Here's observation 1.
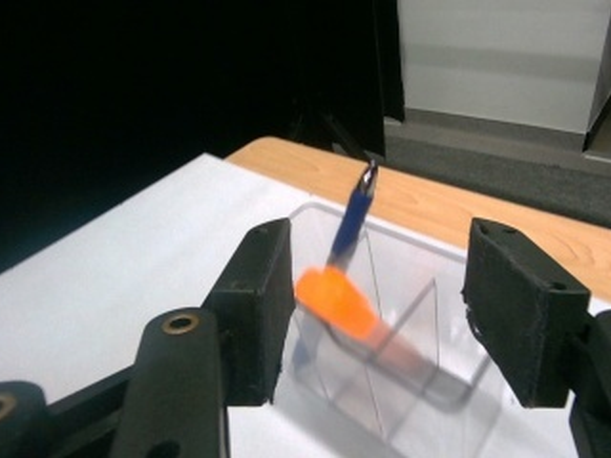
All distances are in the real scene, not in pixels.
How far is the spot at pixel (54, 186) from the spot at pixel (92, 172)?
About 3.1 inches apart.
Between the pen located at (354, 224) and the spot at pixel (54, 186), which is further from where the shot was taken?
The more distant is the spot at pixel (54, 186).
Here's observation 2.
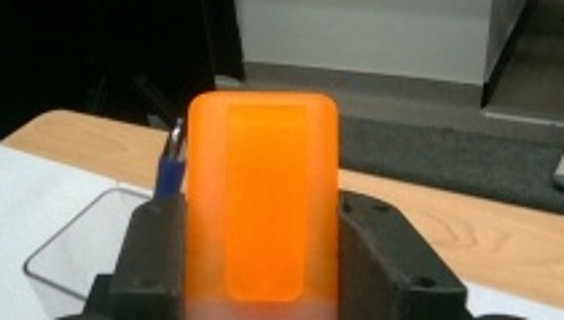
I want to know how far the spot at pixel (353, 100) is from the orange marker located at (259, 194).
Just about 67.2 inches.
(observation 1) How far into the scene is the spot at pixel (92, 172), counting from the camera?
It's about 36.5 inches away.
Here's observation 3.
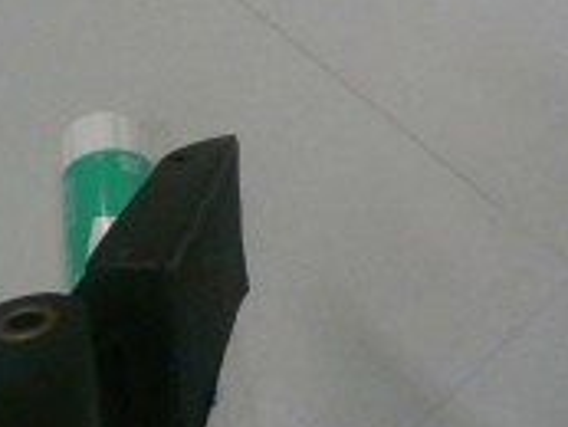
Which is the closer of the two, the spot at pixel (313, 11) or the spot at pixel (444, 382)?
The spot at pixel (444, 382).
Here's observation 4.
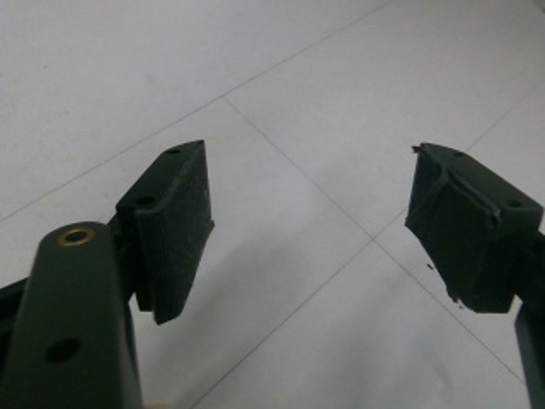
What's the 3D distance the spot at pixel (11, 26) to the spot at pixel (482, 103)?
Straight line: 9.2 inches.
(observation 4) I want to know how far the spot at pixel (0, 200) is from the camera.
5.5 inches or so.
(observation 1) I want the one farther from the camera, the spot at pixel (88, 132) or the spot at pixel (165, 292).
The farther one is the spot at pixel (88, 132).
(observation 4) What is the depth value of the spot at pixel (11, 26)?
Somewhere near 7.3 inches.
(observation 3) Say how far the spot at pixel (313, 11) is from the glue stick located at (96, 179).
Roughly 4.0 inches.
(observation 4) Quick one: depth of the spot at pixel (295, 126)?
It's roughly 6.5 inches from the lens.
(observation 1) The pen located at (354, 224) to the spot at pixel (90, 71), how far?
33.8 inches
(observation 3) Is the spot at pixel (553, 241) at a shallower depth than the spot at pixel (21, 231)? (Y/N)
Y.
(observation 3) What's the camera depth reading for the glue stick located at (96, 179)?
7.4 inches.
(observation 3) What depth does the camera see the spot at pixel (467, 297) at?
It's 7.0 inches away.
